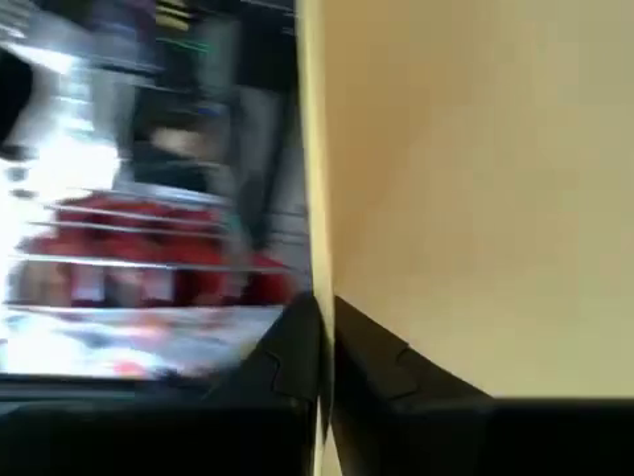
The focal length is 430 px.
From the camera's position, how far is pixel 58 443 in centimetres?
3.3

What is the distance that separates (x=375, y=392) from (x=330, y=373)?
25 millimetres

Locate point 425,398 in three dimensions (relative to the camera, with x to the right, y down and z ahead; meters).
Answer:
(0.015, 0.022, 0.060)

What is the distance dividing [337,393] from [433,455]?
39 mm

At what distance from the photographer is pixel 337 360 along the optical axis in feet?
0.269

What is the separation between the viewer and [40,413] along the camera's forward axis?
32mm

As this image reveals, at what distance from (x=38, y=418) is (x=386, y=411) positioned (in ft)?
0.140

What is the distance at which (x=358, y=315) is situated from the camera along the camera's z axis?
89 millimetres

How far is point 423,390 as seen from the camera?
0.203 ft

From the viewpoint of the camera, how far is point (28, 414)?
0.105 feet

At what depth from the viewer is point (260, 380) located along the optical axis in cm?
6.2

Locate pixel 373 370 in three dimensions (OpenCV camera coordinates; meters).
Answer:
(0.009, 0.021, 0.067)

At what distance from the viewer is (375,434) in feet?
0.210

